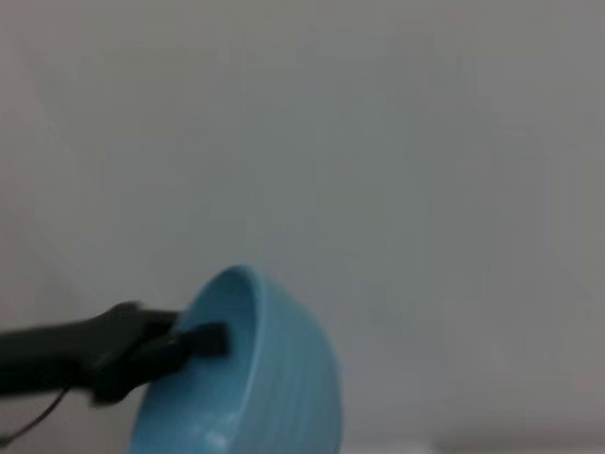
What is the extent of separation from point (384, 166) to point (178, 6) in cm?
21.3

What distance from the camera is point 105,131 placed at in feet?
2.237

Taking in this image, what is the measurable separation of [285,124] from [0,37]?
0.341m

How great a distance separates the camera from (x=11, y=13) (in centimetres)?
66.1

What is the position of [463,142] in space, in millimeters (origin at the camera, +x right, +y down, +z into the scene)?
(113, -60, 464)

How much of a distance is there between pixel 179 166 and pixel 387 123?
0.251m

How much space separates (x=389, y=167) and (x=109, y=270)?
458mm

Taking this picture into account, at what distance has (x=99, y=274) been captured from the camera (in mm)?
850

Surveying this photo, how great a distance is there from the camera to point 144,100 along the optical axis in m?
0.627

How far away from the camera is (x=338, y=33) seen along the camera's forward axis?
0.471 metres

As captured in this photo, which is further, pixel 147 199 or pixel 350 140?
pixel 147 199

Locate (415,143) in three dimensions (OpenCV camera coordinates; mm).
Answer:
(83, -62, 484)

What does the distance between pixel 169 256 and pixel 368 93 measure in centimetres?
36.5

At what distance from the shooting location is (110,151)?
0.698 meters

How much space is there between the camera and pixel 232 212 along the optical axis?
2.149 feet

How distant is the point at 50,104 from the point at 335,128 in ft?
1.130

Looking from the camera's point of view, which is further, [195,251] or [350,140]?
[195,251]

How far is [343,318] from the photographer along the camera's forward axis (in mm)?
651

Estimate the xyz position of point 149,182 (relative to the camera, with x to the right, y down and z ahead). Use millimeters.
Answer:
(-159, -46, 696)

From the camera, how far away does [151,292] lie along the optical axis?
0.815m
